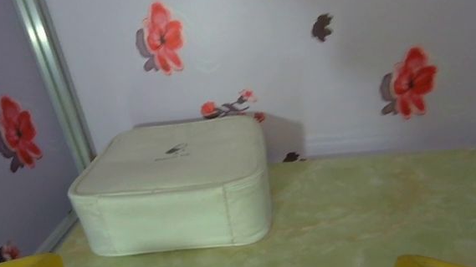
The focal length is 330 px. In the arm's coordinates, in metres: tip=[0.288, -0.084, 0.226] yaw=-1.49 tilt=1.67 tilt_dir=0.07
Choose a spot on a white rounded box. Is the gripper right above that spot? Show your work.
White rounded box: at (174, 187)
Where the gripper would land: below the picture
Gap right in the picture ~ -0.080 m
Gap up in the picture ~ 0.264 m
Picture right, in the arm's axes = (cos(yaw), sin(yaw)) = (cos(-1.49), sin(-1.49)) = (0.081, -0.997)
Picture up, in the arm's axes = (-sin(yaw), cos(yaw)) = (0.997, 0.081)
Move = gap right * picture right + gap up * picture up = -0.080 * (0.081, -0.997) + 0.264 * (0.997, 0.081) = (0.257, 0.101) m
Goal = tip + move = (0.288, -0.084) + (0.257, 0.101) = (0.545, 0.017) m
Distance to move = sqrt(0.257**2 + 0.101**2) = 0.276 m
Lined up (within 0.02 m)? 0.276 >= 0.02, so no
